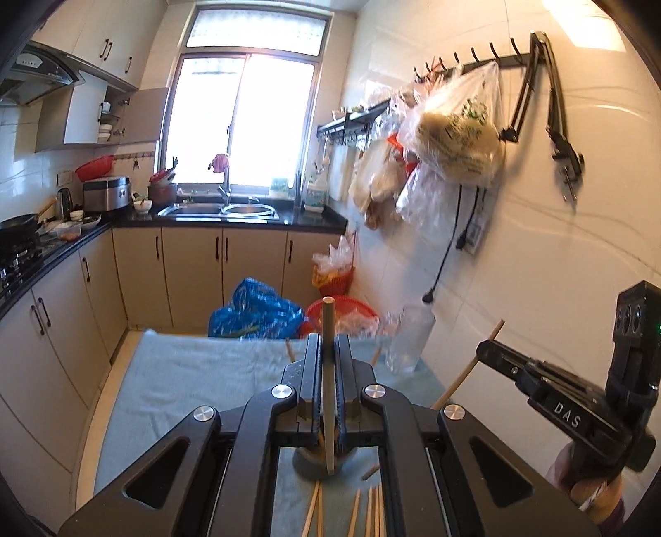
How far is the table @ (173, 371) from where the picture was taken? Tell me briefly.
Measured from the camera, the table @ (173, 371) is 42.7 cm away.
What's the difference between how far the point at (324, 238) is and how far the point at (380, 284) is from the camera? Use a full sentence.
The range offset of the point at (324, 238) beyond the point at (380, 284) is 38.6 cm.
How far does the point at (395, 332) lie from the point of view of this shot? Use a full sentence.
The distance from the camera to the point at (395, 332) is 56.0 cm.
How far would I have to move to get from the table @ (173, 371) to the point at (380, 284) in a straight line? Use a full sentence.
A straight line from the table @ (173, 371) to the point at (380, 284) would be 87.8 cm long.
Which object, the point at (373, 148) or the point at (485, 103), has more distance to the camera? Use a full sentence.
Comparing the point at (373, 148) with the point at (485, 103), the object at greater depth is the point at (373, 148).
